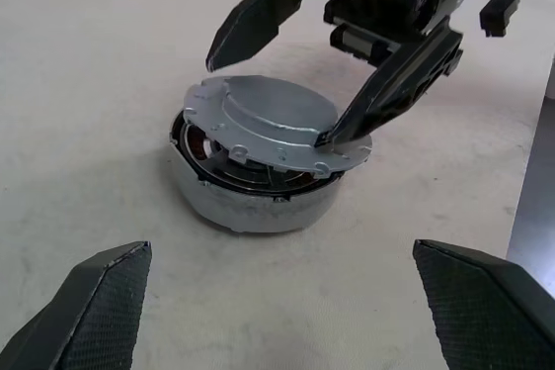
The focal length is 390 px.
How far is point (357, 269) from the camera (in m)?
0.163
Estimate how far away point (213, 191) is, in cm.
15.3
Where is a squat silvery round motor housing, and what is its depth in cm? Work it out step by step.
Location: (251, 171)
Endpoints: (176, 119), (337, 188)
Span in pixels = √((337 − 176)² + (188 − 119)²) = 175 px
Real span ≈ 7.6 cm
Distance from the camera = focal length × real span / span in pixels = 390 × 7.6 / 175 = 16.9 cm
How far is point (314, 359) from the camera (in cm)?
13.5
